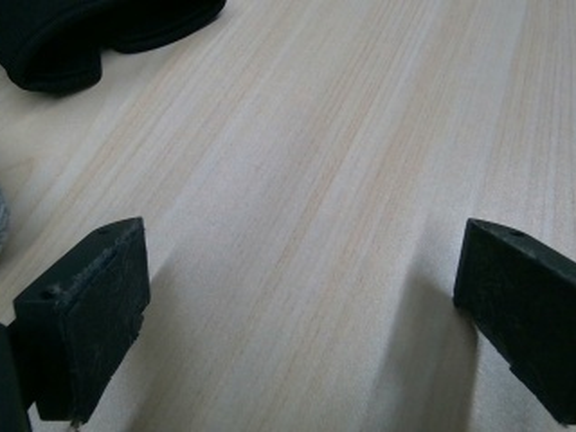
Operator: What is the Euclidean distance between the point at 569,83 and the point at 452,251 (cm)? Roughly is fine.
Robot: 9
Operator: The point at 452,251 — depth (cm)? Roughly is fine.
Robot: 11
Operator: Tell me which of the point at 548,20 and the point at 463,380 is more distant from the lens.
Robot: point at 548,20
